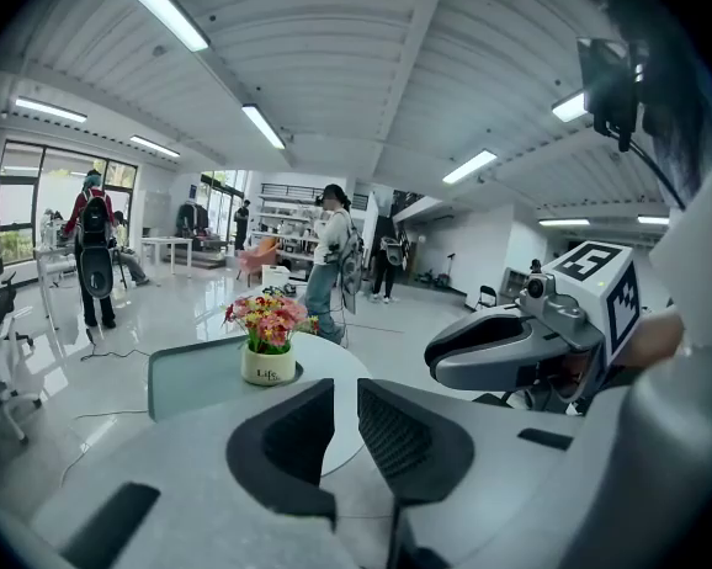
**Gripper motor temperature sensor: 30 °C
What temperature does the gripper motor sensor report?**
The gripper motor sensor reports 30 °C.

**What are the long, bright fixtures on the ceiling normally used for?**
They are used to light up the room.

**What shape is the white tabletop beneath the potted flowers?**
Round

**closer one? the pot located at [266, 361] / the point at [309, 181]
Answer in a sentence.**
I'd say the pot located at [266, 361].

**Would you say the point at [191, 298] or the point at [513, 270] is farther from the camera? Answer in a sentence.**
The point at [513, 270] is further away.

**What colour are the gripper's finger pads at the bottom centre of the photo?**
Black

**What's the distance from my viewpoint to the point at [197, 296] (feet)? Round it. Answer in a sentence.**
It's 7 ft away.

